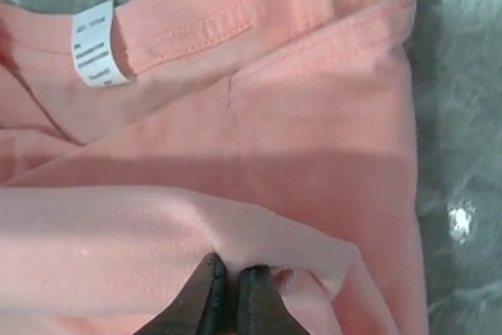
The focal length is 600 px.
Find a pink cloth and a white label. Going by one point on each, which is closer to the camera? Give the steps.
Pink cloth: pixel (253, 143), depth ≈ 21.4 cm
White label: pixel (97, 66), depth ≈ 24.4 cm
Compare the depths: 21.4 < 24.4
Closer to the camera: pink cloth
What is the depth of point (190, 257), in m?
0.155
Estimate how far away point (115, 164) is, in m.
0.250
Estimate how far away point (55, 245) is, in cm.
18.3
